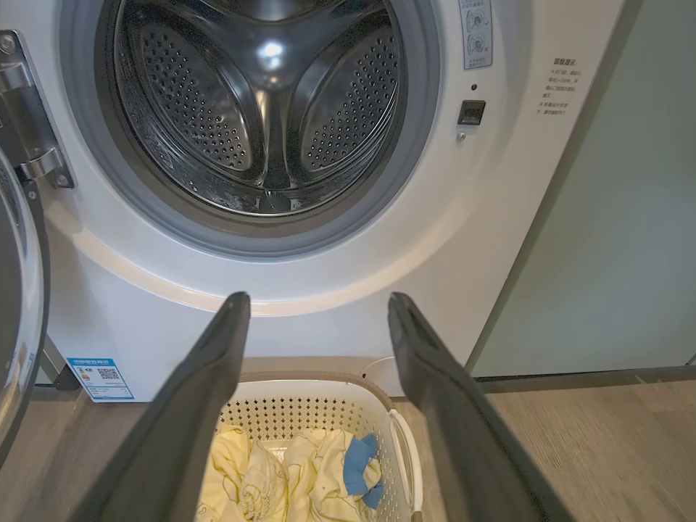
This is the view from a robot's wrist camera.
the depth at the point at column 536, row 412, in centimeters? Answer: Roughly 64.4 cm.
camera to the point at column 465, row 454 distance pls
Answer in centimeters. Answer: It's 6.4 cm away.
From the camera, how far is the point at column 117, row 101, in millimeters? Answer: Roughly 312 mm from the viewpoint.
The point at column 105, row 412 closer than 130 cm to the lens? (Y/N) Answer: Y
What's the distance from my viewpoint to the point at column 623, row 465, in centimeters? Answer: Close to 57.7 cm.
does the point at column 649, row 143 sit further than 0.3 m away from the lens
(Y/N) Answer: Y
